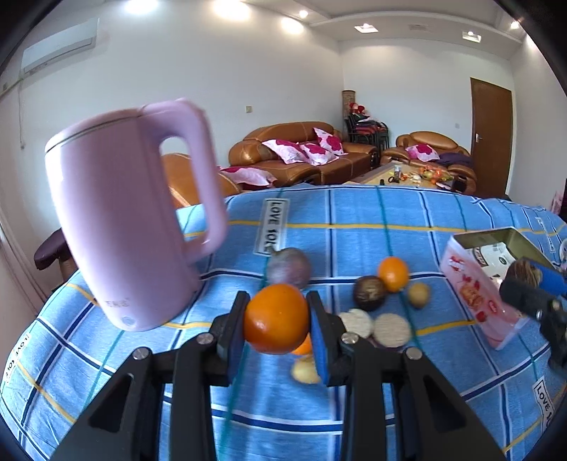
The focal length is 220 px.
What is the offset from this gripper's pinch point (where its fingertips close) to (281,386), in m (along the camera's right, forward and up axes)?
(0.004, 0.009, -0.075)

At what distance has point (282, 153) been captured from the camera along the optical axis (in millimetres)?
2057

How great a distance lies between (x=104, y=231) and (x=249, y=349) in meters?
0.161

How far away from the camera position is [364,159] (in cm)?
266.8

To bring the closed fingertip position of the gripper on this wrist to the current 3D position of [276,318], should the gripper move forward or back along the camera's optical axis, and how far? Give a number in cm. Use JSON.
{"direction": "back", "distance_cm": 3.7}

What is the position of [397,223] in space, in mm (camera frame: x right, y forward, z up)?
(170, 272, 26)

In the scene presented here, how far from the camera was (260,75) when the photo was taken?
2.150m

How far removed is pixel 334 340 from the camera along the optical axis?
0.076m

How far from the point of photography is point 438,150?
2.503 meters

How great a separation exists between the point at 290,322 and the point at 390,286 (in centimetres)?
15.6

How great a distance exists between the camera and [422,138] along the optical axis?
8.817 feet

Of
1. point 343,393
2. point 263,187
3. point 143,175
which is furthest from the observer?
point 263,187

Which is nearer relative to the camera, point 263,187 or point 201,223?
point 201,223

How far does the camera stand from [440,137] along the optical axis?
8.220 ft

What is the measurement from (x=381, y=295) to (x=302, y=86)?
11.545ft

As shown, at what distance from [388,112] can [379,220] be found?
420.8cm

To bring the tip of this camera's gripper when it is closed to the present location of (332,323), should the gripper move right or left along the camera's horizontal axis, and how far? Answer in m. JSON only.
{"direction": "right", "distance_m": 0.024}

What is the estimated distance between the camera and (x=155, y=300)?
189 millimetres

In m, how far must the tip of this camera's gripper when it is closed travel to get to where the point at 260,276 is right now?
0.118

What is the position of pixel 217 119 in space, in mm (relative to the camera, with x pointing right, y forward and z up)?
(-650, 2025, 1336)

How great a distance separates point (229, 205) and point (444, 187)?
5.954 ft

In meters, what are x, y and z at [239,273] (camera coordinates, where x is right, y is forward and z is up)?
(-0.044, 0.251, -0.036)

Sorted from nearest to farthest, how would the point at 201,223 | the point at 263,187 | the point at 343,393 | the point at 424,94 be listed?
the point at 343,393
the point at 201,223
the point at 263,187
the point at 424,94

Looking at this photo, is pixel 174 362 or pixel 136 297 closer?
pixel 174 362

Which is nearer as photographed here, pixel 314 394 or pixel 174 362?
pixel 174 362

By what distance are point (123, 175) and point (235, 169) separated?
132.5 centimetres

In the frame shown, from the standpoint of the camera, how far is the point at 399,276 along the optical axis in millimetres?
200
